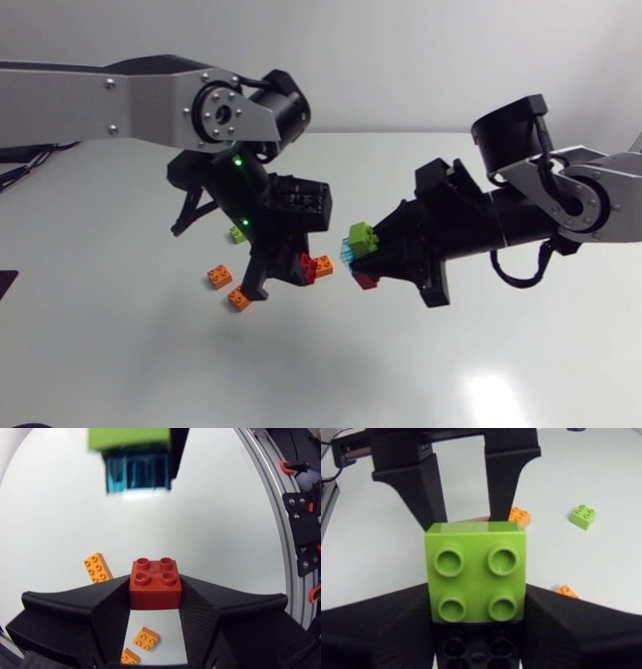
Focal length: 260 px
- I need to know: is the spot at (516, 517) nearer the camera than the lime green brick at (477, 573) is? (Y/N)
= N
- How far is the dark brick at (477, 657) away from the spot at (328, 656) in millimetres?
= 62
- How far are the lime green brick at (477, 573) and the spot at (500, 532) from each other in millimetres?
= 15
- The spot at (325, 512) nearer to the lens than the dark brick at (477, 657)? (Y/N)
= N
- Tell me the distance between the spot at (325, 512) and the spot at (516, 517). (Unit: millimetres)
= 340
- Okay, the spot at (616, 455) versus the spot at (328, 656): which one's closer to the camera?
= spot at (328, 656)
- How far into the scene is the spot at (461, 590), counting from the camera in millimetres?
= 85
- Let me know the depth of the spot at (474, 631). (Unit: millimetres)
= 90
